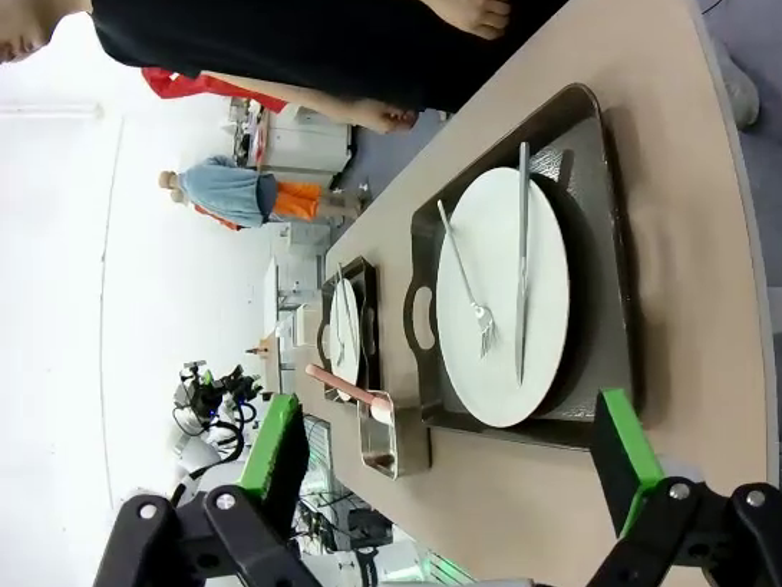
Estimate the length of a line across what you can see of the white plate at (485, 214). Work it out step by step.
Real size ≈ 25.6 cm
Opposite edges: (502, 168), (502, 426)
Size in the image = 426 - 168 = 258 px
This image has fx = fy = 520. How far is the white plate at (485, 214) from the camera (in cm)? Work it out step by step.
Depth = focal length · real size / size in the image = 520 · 25.6 / 258 = 51.6 cm
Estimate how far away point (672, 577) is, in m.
0.309
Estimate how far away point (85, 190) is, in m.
4.078
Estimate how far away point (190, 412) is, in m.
1.153
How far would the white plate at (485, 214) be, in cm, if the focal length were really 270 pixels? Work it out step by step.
Depth = focal length · real size / size in the image = 270 · 25.6 / 258 = 26.8 cm
